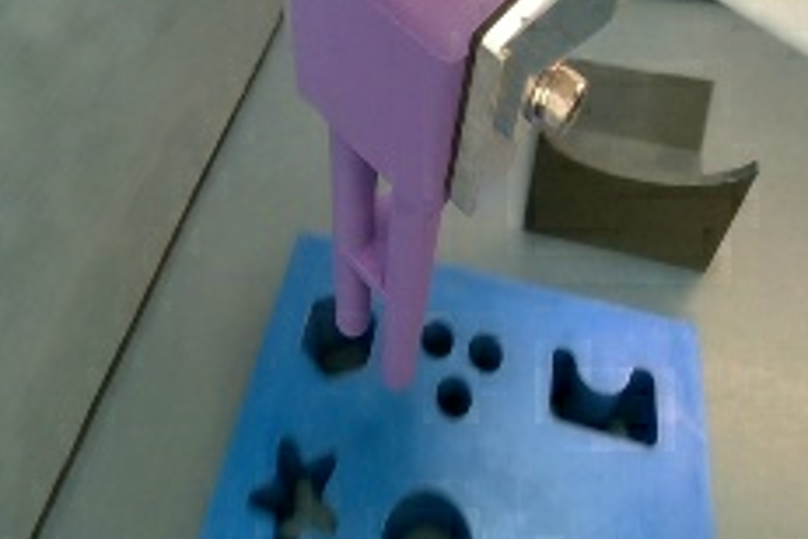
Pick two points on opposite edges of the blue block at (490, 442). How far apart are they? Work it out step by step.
Actual size ≈ 23.1 cm
Endpoints: (236, 442), (704, 442)
Size in the image = 704 - 236 = 468 px
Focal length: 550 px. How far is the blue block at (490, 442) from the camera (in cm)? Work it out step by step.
Distance = focal length × actual size / size in the image = 550 × 23.1 / 468 = 27.1 cm
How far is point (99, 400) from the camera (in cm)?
35.8
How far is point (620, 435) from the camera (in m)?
0.302
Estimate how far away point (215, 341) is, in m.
0.371
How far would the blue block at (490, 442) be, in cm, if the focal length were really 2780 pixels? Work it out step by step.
Distance = focal length × actual size / size in the image = 2780 × 23.1 / 468 = 137.2 cm
